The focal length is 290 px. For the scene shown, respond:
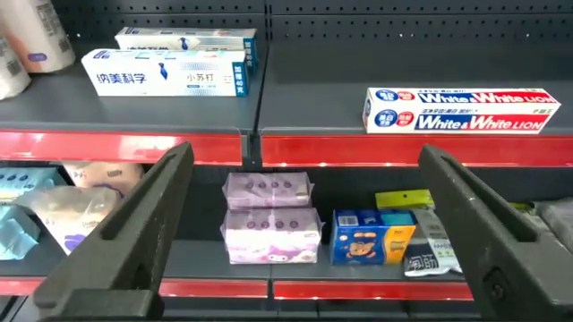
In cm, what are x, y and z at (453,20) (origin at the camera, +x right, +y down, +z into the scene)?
(31.8, -27.6, 56.0)

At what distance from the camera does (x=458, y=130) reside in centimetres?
36.0

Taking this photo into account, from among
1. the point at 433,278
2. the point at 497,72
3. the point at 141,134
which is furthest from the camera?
the point at 433,278

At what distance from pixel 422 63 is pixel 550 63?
0.686 ft

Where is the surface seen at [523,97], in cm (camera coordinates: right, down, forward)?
(27.8, -7.9, 34.5)

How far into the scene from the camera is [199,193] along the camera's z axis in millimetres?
840

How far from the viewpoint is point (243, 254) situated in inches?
25.12

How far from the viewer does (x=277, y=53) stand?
1.791ft

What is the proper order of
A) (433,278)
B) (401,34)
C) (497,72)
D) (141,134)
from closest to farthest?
(141,134) → (497,72) → (401,34) → (433,278)

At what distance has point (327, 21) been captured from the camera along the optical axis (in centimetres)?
55.9

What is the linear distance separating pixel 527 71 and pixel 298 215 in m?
0.48

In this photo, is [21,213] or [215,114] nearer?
[215,114]

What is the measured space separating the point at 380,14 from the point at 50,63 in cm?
57.7

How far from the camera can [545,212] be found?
2.477 feet

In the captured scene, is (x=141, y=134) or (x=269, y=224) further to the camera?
(x=269, y=224)

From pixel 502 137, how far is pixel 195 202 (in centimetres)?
69.8

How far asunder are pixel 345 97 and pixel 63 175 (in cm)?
78.9

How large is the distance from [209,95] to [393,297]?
0.58m

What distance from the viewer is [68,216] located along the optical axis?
1.877 ft

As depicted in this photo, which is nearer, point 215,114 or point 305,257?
point 215,114

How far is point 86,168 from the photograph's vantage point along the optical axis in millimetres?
650

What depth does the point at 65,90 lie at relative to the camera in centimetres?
43.8

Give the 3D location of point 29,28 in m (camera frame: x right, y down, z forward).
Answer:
(-0.386, -0.206, 0.443)
